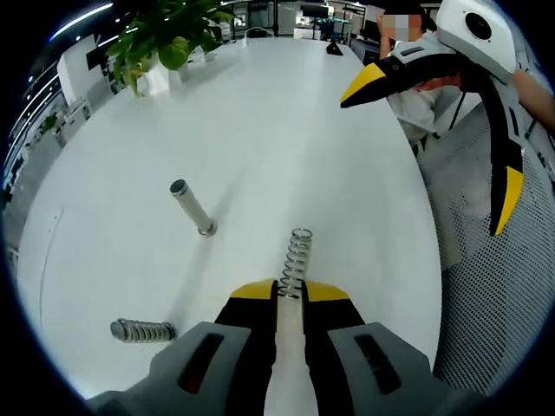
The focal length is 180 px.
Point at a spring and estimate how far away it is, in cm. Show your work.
Pixel: (296, 263)
Edges: (285, 260), (306, 265)
Size in pixels = √((306 − 285)² + (265 − 260)²) = 22 px
Physical size ≈ 1.6 cm
Distance from the camera = focal length × physical size ÷ size in pixels = 180 × 1.6 ÷ 22 = 13.1 cm
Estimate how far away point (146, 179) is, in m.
0.178
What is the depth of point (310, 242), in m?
0.142
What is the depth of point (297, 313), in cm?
11.2
